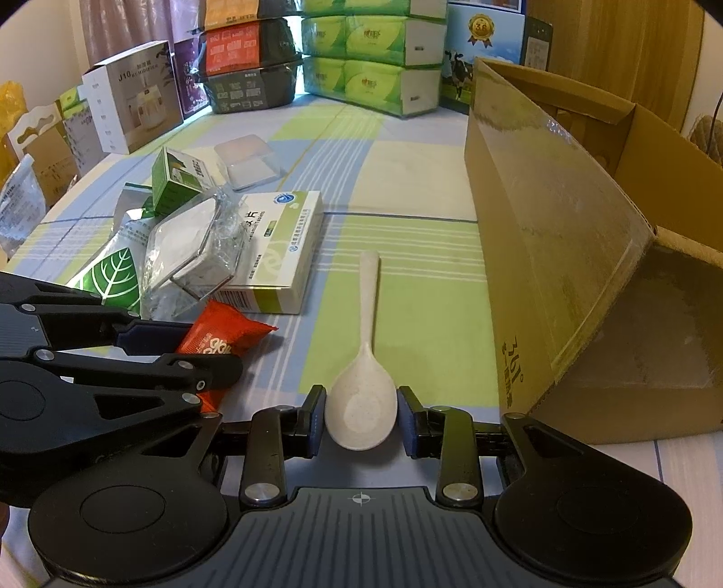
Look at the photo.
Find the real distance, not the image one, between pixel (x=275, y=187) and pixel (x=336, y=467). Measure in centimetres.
Approximately 27.2 cm.
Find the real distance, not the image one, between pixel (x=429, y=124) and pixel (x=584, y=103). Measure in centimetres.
Approximately 23.4 cm.
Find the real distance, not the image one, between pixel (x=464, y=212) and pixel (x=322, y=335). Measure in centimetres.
Approximately 17.6 cm.
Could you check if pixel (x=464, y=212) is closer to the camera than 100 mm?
No.
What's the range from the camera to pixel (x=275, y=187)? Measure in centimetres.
Approximately 31.9 cm.
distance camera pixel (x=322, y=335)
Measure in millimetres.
Approximately 201 mm.
